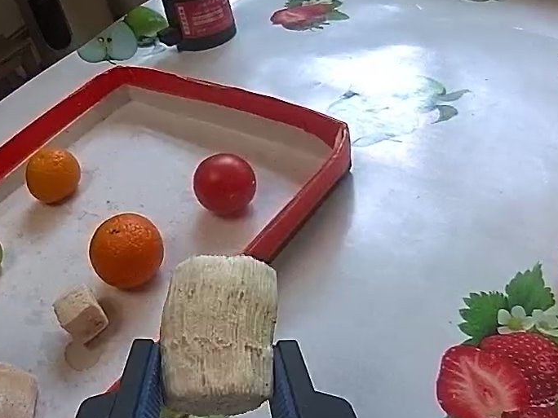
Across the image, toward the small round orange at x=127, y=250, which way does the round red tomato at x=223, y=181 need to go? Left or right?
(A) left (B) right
A

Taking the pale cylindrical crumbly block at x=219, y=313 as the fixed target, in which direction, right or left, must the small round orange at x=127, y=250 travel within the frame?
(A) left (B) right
B

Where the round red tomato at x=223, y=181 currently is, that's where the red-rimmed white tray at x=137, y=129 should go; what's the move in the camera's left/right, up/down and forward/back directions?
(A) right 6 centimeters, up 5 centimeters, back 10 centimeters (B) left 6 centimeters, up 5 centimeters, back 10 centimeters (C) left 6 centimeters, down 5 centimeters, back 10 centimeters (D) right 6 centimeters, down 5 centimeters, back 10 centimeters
D

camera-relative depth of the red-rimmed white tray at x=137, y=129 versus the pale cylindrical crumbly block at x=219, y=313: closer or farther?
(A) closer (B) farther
B

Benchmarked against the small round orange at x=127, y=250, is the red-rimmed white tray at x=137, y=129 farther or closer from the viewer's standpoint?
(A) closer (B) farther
B

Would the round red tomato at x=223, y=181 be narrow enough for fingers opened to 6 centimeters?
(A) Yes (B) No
A

